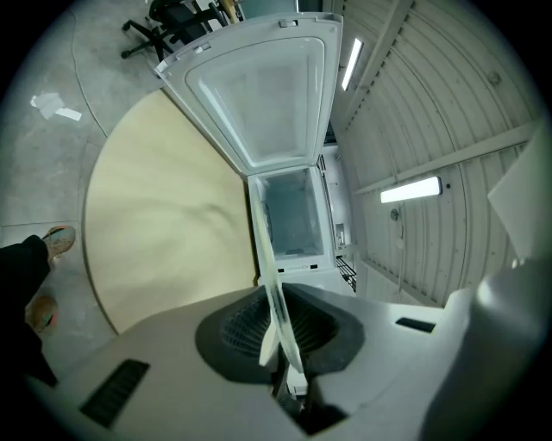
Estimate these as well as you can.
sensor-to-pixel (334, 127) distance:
3.32 meters.
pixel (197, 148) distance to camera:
0.21 meters.
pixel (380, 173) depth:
2.20 meters.
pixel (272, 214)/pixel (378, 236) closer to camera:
Pixel (272, 214).
